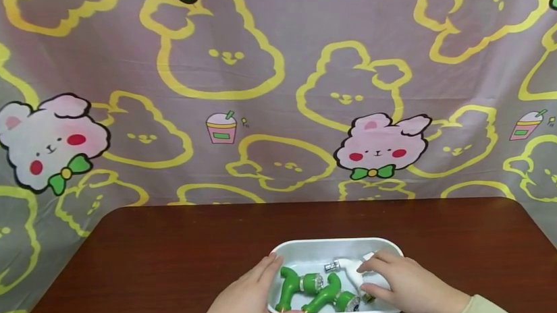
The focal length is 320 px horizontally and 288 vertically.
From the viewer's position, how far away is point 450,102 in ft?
1.826

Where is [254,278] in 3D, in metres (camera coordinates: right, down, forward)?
(-0.036, 0.207, 0.484)

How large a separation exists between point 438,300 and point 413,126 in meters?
0.356

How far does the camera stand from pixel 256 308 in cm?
44.8

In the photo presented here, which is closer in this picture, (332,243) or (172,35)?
(172,35)

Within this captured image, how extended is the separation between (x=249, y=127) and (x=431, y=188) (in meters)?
0.451

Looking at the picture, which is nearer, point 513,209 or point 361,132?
point 361,132

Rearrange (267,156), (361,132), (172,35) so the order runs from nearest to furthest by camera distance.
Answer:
(172,35)
(361,132)
(267,156)

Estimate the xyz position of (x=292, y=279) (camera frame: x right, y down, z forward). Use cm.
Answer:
(2.5, 24.7, 56.5)

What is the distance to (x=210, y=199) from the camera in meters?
0.800

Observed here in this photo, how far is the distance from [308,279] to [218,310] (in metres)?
0.168

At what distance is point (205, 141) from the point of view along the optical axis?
68.0 cm

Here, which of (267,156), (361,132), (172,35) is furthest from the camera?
(267,156)

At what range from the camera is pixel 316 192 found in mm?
750

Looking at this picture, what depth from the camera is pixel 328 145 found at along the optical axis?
0.646 m

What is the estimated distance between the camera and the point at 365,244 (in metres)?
0.594

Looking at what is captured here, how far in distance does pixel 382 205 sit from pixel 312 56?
430mm

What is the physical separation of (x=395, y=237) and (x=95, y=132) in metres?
0.640

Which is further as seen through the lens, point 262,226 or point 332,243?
point 262,226

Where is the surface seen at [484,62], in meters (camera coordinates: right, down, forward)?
(0.354, -0.183, 0.509)

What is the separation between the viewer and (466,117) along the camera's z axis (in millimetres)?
571

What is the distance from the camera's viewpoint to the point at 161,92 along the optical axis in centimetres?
61.2

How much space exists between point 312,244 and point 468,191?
43.8cm
